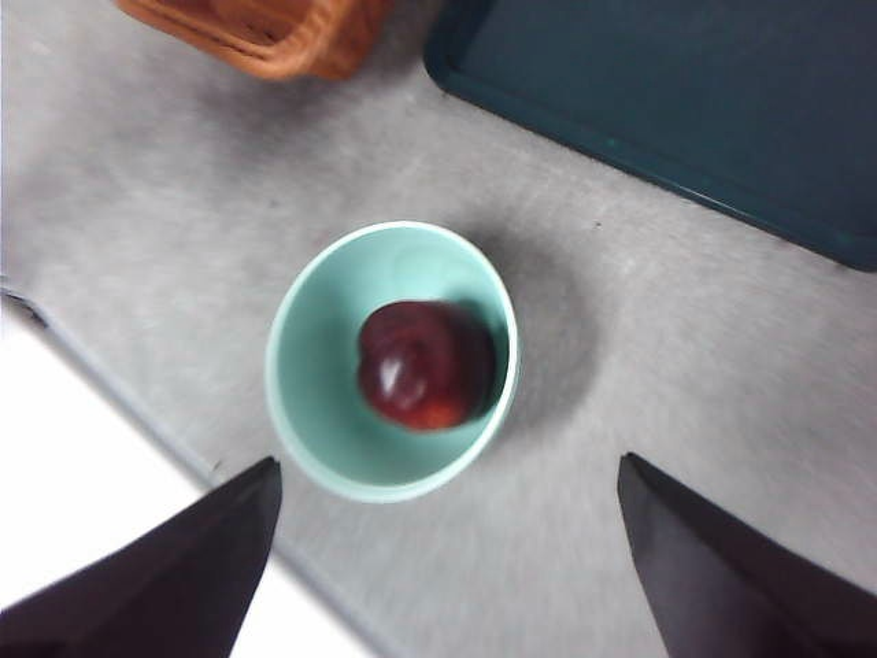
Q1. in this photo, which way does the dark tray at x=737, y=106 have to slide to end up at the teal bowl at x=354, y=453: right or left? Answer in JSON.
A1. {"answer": "left"}

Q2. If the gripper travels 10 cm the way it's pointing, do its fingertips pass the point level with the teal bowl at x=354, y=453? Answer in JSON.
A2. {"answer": false}

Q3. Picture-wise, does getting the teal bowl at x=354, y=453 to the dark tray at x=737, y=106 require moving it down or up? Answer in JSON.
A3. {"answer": "up"}

